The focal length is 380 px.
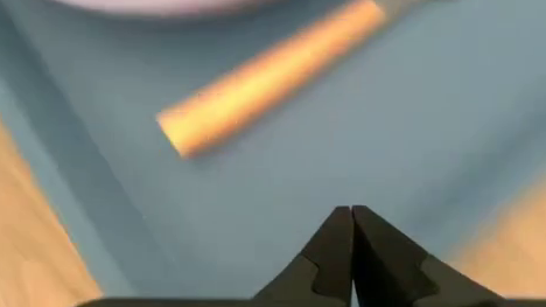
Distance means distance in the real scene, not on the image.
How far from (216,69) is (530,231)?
15.3 cm

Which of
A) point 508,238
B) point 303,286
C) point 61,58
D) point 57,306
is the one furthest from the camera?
point 61,58

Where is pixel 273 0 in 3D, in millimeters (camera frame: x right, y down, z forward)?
(1, -74, 184)

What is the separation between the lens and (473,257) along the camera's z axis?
14.5 centimetres

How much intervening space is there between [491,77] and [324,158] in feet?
0.269

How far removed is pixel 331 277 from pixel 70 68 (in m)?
0.179

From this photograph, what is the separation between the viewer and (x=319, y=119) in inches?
6.56

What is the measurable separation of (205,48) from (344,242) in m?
0.134

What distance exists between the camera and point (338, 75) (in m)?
0.169

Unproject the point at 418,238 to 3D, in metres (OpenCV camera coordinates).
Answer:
(0.056, 0.033, 0.140)

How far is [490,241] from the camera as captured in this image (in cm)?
14.5

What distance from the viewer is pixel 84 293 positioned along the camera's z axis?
0.556 ft

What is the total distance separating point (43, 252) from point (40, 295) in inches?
0.71

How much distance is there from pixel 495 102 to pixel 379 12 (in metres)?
0.066

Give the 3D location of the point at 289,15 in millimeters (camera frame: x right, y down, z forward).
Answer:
(9, -65, 180)

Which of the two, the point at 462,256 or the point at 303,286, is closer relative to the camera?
the point at 303,286

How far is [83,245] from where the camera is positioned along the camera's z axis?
15.0 cm

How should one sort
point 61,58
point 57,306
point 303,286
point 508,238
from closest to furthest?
point 303,286, point 508,238, point 57,306, point 61,58

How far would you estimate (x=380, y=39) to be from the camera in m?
0.170

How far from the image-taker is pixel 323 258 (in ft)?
0.233

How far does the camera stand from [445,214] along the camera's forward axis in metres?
0.141

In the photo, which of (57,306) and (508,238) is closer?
(508,238)
